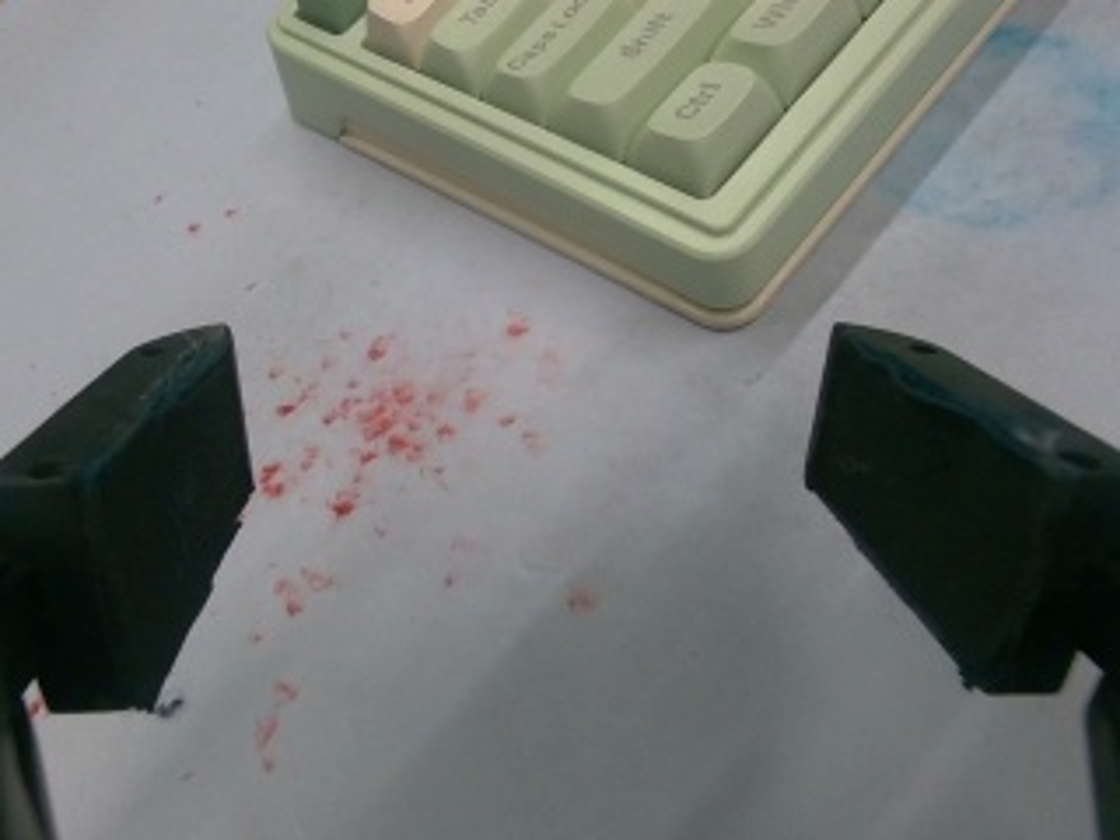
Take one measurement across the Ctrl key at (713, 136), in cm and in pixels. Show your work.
True size ≈ 1.6 cm
Edge pixels: (670, 99), (741, 161)
Size in the image = √((741 - 670)² + (161 - 99)²) = 94 px
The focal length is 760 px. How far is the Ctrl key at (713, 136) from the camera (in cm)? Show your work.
Depth = focal length · true size / size in the image = 760 · 1.6 / 94 = 12.9 cm
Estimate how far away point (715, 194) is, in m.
0.130
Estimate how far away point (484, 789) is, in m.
0.119
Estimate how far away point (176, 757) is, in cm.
13.9
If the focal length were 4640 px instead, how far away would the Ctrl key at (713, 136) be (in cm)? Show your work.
Depth = focal length · true size / size in the image = 4640 · 1.6 / 94 = 79.0 cm
